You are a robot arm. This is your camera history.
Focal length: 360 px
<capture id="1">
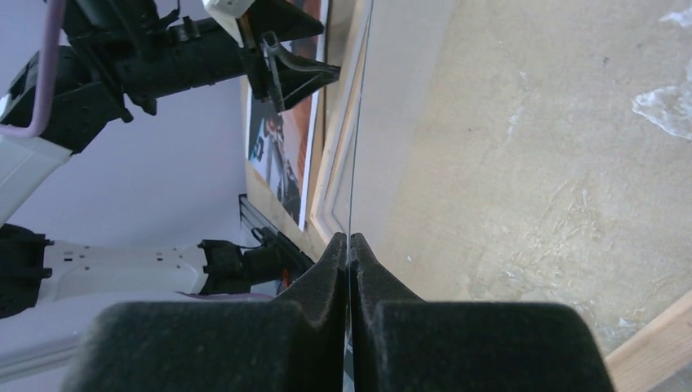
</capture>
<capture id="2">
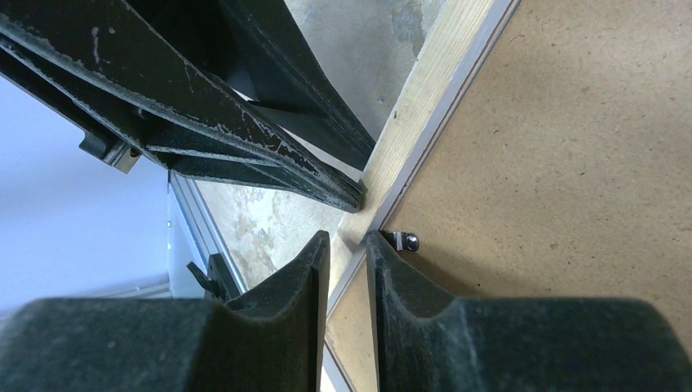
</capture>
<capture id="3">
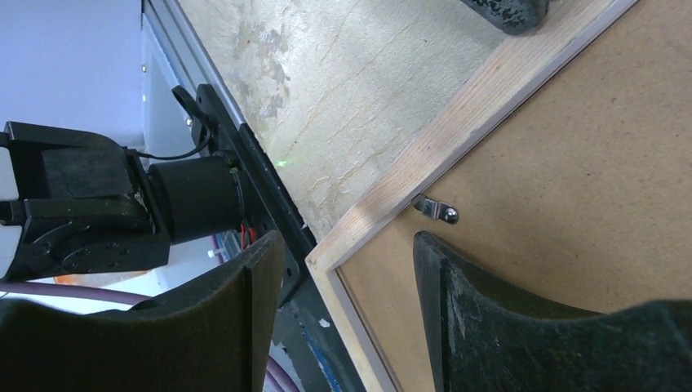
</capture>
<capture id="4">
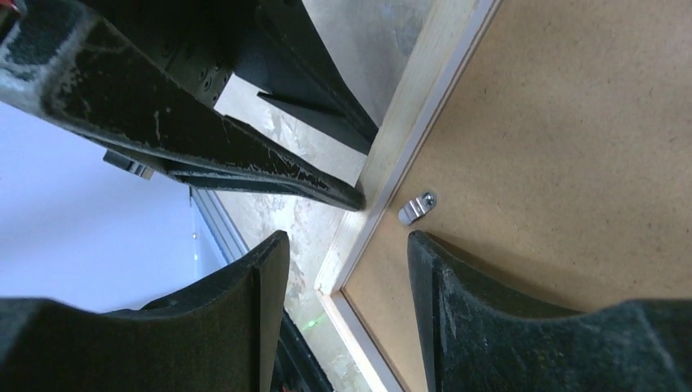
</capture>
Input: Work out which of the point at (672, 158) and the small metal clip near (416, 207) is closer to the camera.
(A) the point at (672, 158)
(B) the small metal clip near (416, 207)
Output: (A) the point at (672, 158)
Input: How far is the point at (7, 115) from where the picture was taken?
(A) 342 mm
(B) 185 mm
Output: (A) 342 mm
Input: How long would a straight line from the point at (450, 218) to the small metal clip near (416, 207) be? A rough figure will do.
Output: 16 mm.
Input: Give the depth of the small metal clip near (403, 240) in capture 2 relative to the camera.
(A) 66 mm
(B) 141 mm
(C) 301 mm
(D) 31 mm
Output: (B) 141 mm
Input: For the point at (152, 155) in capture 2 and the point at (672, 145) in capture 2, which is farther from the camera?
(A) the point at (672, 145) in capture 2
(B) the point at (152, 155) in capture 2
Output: (B) the point at (152, 155) in capture 2
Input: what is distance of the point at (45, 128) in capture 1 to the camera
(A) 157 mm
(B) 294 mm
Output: (B) 294 mm
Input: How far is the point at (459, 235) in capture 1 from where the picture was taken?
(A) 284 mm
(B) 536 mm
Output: (A) 284 mm
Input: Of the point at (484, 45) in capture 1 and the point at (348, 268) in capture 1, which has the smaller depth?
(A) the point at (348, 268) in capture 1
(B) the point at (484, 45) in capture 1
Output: (A) the point at (348, 268) in capture 1
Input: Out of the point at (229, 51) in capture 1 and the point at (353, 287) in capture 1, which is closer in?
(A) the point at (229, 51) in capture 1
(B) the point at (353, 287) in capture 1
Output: (B) the point at (353, 287) in capture 1
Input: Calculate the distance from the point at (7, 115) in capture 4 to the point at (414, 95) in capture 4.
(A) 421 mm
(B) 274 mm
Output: (A) 421 mm
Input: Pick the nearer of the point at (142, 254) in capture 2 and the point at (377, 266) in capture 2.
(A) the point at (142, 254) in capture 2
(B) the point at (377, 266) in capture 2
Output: (B) the point at (377, 266) in capture 2
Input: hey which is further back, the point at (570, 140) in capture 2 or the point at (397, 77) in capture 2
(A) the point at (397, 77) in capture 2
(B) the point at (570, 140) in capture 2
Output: (A) the point at (397, 77) in capture 2
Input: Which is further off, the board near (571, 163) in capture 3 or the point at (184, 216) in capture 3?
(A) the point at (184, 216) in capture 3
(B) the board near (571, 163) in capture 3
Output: (A) the point at (184, 216) in capture 3
